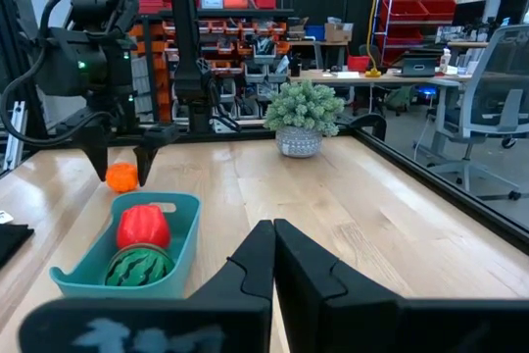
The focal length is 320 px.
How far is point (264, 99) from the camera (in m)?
2.206
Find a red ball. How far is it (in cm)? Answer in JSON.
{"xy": [142, 226], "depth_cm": 32.6}
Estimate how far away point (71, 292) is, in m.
0.234
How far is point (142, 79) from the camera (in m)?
2.404
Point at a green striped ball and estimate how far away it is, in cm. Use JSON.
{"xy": [139, 267], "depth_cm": 26.2}
